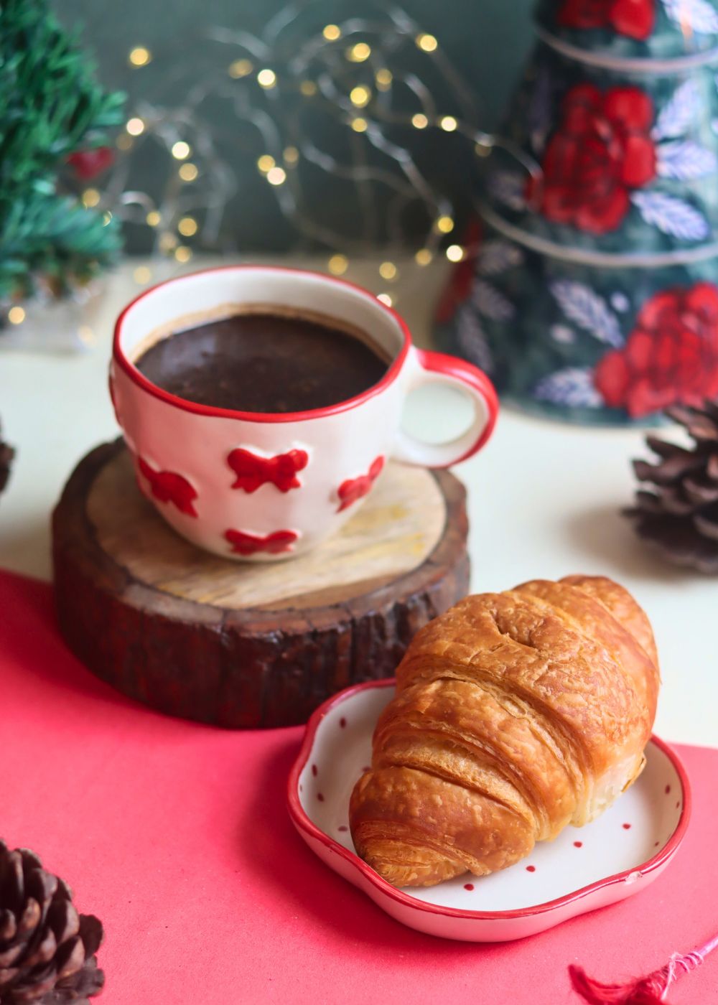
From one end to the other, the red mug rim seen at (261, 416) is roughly 9.0 cm.
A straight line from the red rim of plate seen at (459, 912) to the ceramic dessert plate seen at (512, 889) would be 2.7 cm long.
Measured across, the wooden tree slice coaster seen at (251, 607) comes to 13.2 cm.
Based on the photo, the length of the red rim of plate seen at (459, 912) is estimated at 11.0 cm.
